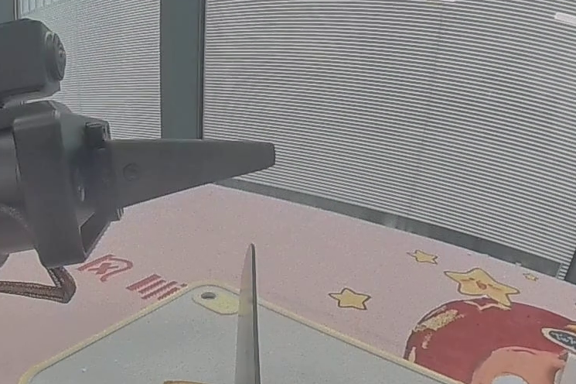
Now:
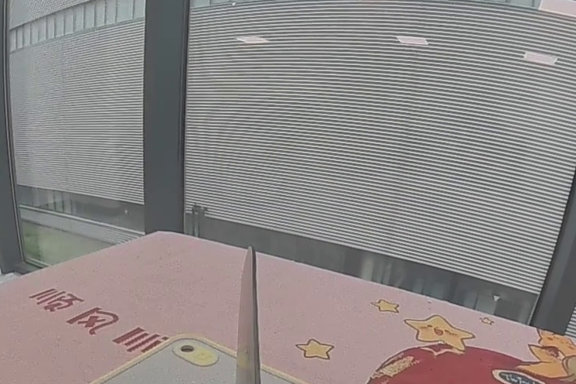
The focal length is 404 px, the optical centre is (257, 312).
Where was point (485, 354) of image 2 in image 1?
[532, 311]
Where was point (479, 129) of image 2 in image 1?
[511, 90]
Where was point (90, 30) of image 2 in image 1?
out of view
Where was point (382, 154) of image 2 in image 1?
[408, 113]
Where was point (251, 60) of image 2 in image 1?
[271, 17]
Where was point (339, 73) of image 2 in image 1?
[364, 29]
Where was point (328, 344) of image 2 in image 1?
[362, 298]
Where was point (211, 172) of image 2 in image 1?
[231, 131]
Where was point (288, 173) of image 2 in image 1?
[310, 132]
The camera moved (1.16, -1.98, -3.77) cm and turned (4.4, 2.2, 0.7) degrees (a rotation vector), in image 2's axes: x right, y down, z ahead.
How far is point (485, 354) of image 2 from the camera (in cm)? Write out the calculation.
Same point in image 1: (532, 311)
Lens distortion: too large to triangulate
Depth by eye ~ 41.2 cm
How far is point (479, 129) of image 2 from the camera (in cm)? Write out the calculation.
Same point in image 1: (511, 90)
Lens distortion: too large to triangulate
Depth by eye ~ 102.5 cm
